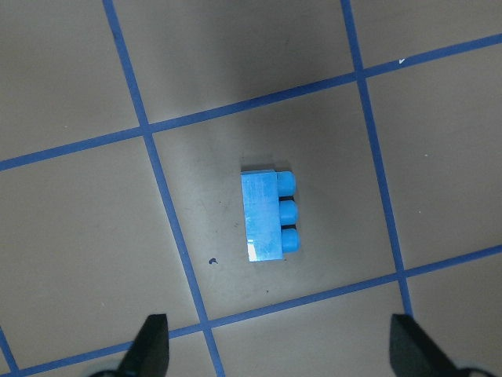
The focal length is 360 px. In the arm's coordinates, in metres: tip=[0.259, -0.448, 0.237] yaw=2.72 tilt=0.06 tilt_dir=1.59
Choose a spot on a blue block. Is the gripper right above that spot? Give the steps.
Blue block: pixel (263, 186)
Where the gripper would land: (259, 211)
Error right in the picture ≈ 0.005 m
Error up in the picture ≈ 0.026 m
Picture right, in the arm's axes = (cos(yaw), sin(yaw)) = (cos(2.72), sin(2.72)) = (-0.912, 0.409)
Picture up, in the arm's axes = (-sin(yaw), cos(yaw)) = (-0.409, -0.912)
Move = error right · picture right + error up · picture up = 0.005 · (-0.912, 0.409) + 0.026 · (-0.409, -0.912) = (-0.015, -0.022) m
Target = tip + move = (0.259, -0.448) + (-0.015, -0.022) = (0.244, -0.470) m
Distance to move = √((-0.015)² + (-0.022)²) = 0.027 m
Lined up (within 0.02 m)? 0.027 ≥ 0.02, so no
